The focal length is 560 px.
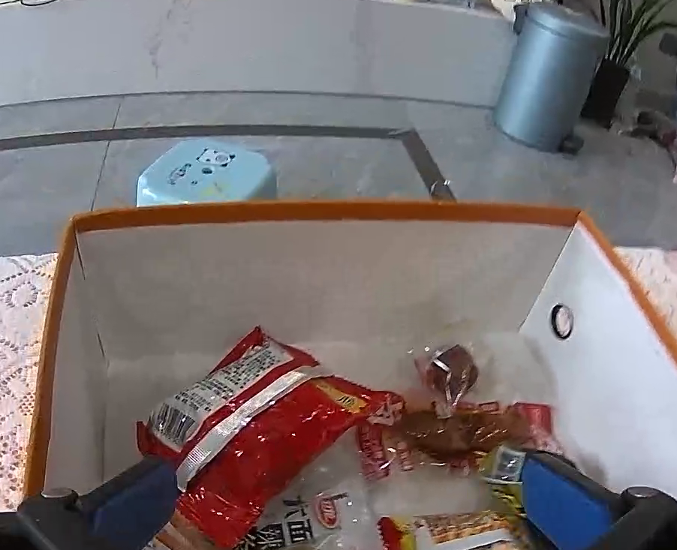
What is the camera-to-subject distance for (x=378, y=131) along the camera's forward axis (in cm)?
141.1

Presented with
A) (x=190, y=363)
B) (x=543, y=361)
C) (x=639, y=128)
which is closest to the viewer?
(x=190, y=363)

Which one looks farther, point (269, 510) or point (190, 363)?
point (190, 363)

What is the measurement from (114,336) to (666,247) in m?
1.365

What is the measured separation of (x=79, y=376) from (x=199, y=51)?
4.333 feet

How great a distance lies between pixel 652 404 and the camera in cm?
25.6

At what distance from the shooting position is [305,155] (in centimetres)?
127.7

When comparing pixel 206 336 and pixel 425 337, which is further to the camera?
pixel 425 337

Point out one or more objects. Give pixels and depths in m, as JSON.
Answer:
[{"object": "orange-rimmed white box", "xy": [324, 213], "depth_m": 0.278}, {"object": "red bag", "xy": [264, 426], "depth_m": 0.247}, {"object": "white noodle pack", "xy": [324, 520], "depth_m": 0.258}, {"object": "light blue stool", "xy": [205, 172], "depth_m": 0.923}]

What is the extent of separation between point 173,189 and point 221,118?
53.9 centimetres

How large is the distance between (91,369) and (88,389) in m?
0.013

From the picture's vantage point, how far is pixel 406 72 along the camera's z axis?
150.4 cm

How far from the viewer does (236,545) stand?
0.755ft

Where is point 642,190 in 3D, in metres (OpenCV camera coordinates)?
(0.876, -0.264, 1.448)

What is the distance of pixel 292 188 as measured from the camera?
3.871 ft

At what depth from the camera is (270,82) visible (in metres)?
1.470

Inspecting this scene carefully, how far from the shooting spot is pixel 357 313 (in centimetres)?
33.1

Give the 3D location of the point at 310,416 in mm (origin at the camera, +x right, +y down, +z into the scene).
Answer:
(-14, 67, 260)
